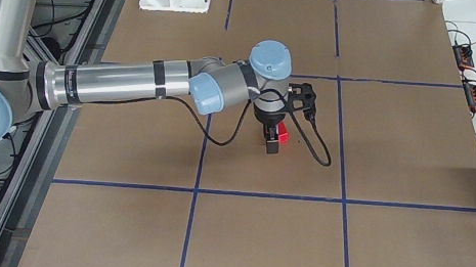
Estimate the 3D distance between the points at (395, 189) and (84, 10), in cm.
222.1
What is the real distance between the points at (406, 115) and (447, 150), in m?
0.152
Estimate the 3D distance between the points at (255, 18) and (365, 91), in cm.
48.4
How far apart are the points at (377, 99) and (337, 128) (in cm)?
17.2
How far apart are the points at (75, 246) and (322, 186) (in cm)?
65.0
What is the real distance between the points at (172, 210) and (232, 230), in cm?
17.0
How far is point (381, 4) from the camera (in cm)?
144.6
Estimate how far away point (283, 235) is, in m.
0.956
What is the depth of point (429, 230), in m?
0.963
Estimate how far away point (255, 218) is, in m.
0.979
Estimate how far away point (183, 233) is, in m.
0.962
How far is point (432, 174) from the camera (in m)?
1.052
